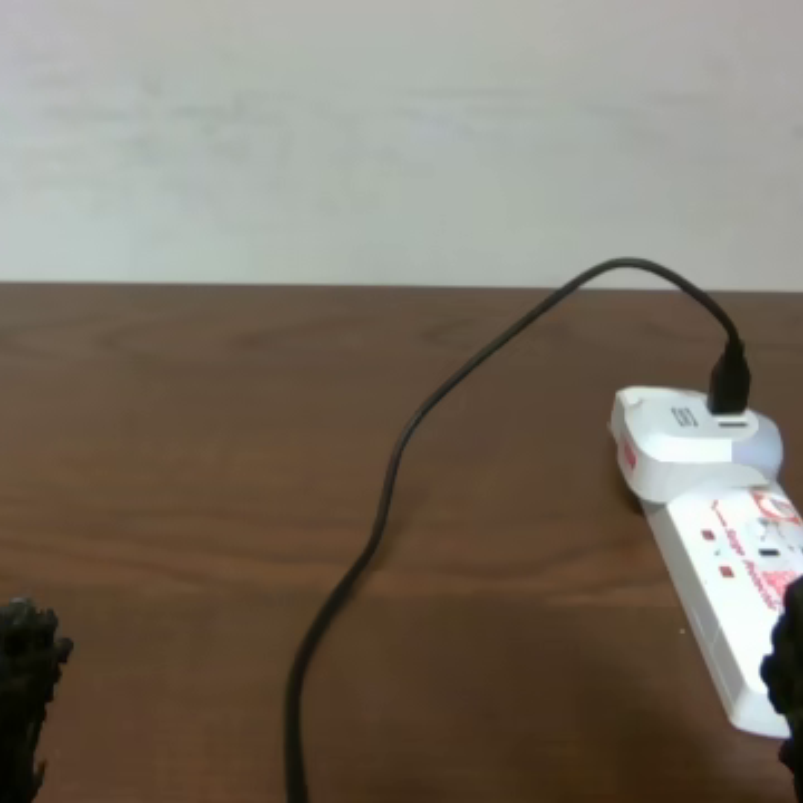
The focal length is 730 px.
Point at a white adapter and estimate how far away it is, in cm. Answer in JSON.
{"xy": [701, 458], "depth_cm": 31.2}
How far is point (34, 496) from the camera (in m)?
0.382
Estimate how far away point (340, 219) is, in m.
0.597
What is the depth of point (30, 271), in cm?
62.6
